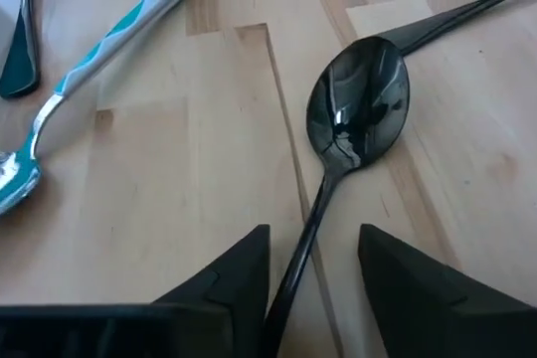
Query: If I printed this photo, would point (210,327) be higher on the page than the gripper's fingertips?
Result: No.
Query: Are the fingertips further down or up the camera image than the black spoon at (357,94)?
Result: The fingertips are further down in the camera image.
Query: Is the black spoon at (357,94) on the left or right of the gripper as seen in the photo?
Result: I'm going with right.
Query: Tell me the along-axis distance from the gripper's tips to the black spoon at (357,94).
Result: I'd say 3.2 cm.
